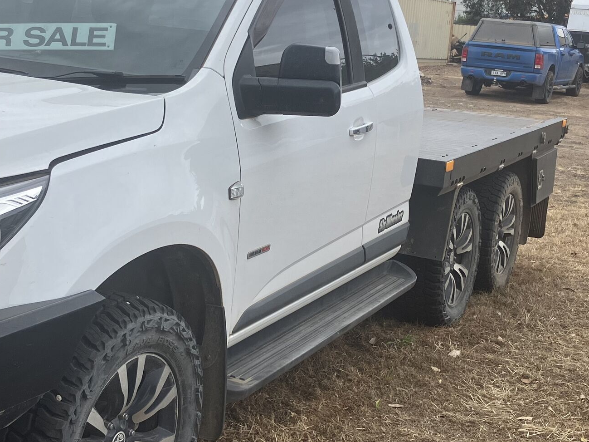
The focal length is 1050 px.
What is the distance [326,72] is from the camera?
3.53m

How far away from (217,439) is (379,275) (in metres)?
1.61

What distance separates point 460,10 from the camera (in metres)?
59.0

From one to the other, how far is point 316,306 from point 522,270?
11.4ft

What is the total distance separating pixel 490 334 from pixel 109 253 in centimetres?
362

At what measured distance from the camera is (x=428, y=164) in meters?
5.27

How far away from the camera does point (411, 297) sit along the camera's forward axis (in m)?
5.82

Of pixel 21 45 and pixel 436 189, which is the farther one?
pixel 436 189

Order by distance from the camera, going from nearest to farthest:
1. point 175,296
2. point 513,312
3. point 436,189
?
point 175,296
point 436,189
point 513,312

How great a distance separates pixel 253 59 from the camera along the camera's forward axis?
375cm

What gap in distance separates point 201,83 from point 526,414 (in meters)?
2.38

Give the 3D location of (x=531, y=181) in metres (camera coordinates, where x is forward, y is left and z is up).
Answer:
(6.98, -1.58, 0.26)

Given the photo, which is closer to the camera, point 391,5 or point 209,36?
point 209,36

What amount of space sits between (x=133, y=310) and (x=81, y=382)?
28 centimetres

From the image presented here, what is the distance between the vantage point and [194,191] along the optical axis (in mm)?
3201

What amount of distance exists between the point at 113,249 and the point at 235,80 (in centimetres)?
98

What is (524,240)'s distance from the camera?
7125 mm

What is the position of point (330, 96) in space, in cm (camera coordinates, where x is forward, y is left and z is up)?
(351, -12, 42)

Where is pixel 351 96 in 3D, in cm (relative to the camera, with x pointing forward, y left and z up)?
(445, -24, 53)

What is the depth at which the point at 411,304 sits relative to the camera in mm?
5853

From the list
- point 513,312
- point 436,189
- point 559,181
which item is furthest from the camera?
point 559,181

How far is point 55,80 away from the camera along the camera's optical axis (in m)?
3.43
